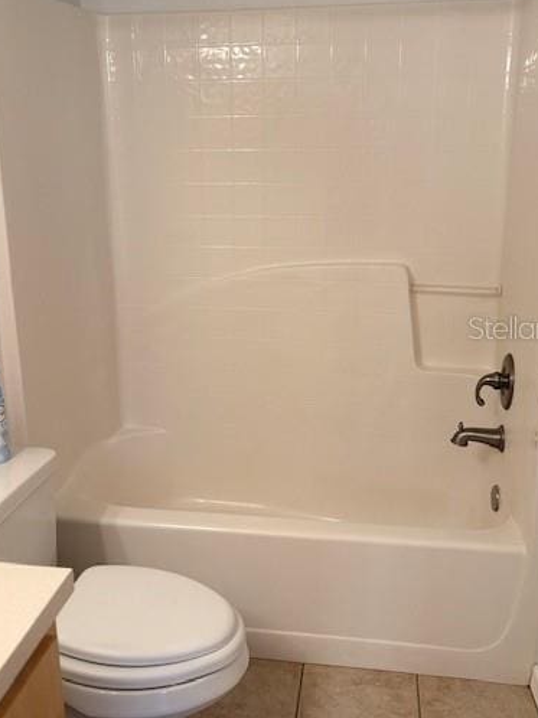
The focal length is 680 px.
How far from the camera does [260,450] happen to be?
94.2 inches

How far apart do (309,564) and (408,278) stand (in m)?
0.98

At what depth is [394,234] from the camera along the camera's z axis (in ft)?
7.30

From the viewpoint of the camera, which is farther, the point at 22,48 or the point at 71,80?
the point at 71,80

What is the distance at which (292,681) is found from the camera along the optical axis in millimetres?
1820

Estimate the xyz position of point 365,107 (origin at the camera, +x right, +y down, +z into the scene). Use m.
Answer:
(0.31, -0.79, 2.13)

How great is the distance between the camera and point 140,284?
7.80 feet

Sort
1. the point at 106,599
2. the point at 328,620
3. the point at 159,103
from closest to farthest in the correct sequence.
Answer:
the point at 106,599, the point at 328,620, the point at 159,103

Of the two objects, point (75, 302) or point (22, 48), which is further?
point (75, 302)

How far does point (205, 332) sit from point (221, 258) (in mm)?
261

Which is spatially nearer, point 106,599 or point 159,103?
point 106,599

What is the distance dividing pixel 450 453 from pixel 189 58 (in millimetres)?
1538

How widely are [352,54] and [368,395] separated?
3.58ft

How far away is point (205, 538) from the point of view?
1.79 metres

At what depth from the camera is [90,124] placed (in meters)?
2.14

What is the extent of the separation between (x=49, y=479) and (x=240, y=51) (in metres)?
1.44

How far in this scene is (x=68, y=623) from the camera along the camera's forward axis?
53.6 inches

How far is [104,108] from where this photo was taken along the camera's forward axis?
224 cm

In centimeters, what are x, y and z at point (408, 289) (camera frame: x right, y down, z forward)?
(46, -23, 223)

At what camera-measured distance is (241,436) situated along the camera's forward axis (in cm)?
240

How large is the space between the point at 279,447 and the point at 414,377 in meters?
0.52

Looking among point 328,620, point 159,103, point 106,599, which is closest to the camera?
point 106,599

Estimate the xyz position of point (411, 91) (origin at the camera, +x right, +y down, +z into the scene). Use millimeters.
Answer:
(445, -834, 2100)
